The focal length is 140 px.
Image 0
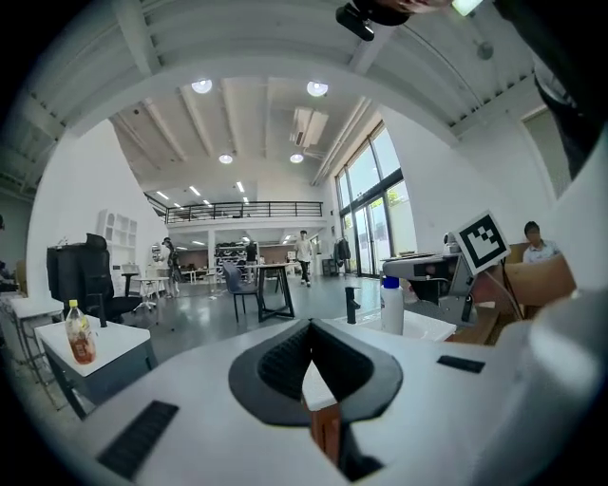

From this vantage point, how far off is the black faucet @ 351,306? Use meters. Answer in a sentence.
The black faucet @ 351,306 has a depth from the camera of 0.6 m.
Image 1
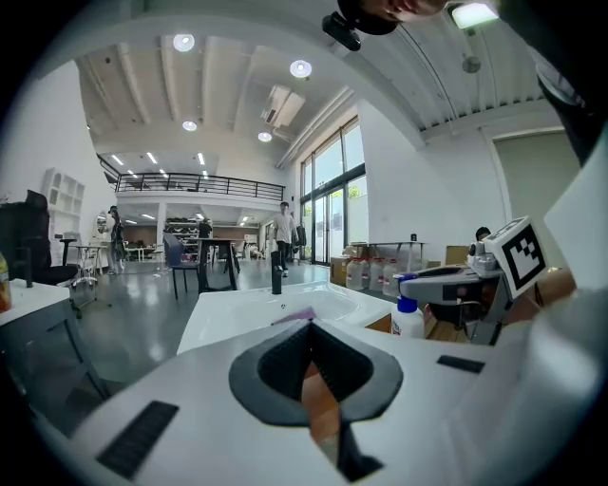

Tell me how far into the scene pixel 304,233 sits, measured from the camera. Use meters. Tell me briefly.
In camera coordinates, pixel 304,233 has a depth of 5.1 m.
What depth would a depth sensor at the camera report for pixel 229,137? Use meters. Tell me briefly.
The depth at pixel 229,137 is 5.1 m.
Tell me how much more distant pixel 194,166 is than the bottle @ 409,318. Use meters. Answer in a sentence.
Pixel 194,166 sits deeper in the scene than the bottle @ 409,318, by 5.5 m.
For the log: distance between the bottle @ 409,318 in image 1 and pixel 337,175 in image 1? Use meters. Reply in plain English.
Straight-line distance, the bottle @ 409,318 in image 1 to pixel 337,175 in image 1: 4.5 m.
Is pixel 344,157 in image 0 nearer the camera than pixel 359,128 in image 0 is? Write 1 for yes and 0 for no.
0
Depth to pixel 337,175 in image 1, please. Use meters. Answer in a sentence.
The estimated depth of pixel 337,175 in image 1 from the camera is 4.0 m.
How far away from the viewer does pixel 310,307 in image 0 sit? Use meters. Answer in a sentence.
The picture puts pixel 310,307 in image 0 at a depth of 2.3 m.
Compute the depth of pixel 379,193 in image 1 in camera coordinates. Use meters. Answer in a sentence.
Along the camera's viewing axis, pixel 379,193 in image 1 is 2.6 m out.
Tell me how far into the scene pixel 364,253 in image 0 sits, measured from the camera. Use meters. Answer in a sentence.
From where the picture was taken, pixel 364,253 in image 0 is about 4.6 m away.
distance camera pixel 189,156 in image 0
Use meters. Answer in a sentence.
The distance from the camera to pixel 189,156 in image 0 is 5.0 m.
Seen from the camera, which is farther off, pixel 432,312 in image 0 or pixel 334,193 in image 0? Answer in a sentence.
Of pixel 432,312 in image 0 and pixel 334,193 in image 0, the one sitting further away is pixel 334,193 in image 0.
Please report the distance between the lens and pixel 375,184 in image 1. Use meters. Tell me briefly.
The depth at pixel 375,184 in image 1 is 2.6 m.
